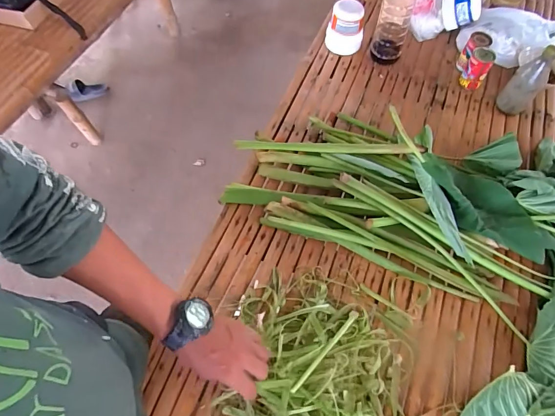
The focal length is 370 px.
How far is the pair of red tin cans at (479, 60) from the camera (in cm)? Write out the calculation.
Opposite edges: (488, 35), (460, 87)
Real size ~ 14.4 cm
Size in pixels = sqrt((488 - 460)**2 + (87 - 35)**2) = 59 px
Depth = focal length * real size / size in pixels = 370 * 14.4 / 59 = 90.3 cm
